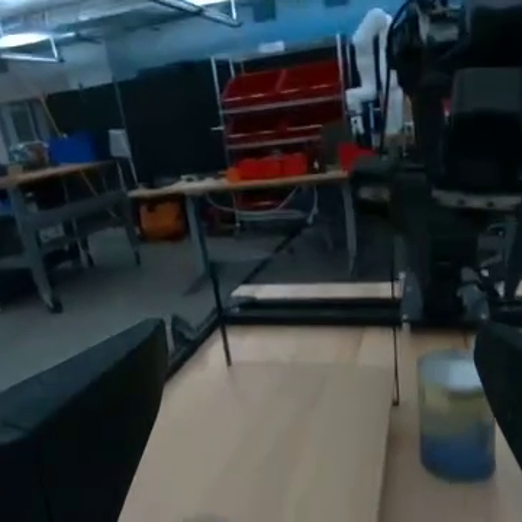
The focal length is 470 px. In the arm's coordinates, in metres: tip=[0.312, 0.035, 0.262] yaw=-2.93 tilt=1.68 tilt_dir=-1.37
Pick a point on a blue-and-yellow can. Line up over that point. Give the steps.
Blue-and-yellow can: pixel (458, 421)
Spot straight below the gripper: below the image
Offset right in the image ≈ 0.112 m
Offset up in the image ≈ 0.245 m
Image right, in the arm's axes = (cos(yaw), sin(yaw)) = (cos(-2.93), sin(-2.93)) = (-0.978, -0.210)
Image up, in the arm's axes = (-sin(yaw), cos(yaw)) = (0.210, -0.978)
Move = offset right × image right + offset up × image up = 0.112 × (-0.978, -0.210) + 0.245 × (0.210, -0.978) = (-0.058, -0.263) m
New position = tip + move = (0.312, 0.035) + (-0.058, -0.263) = (0.254, -0.228) m
Distance to move = √((-0.058)² + (-0.263)²) = 0.269 m
Lined up before moving (within 0.02 m)? 0.269 ≥ 0.02, so no
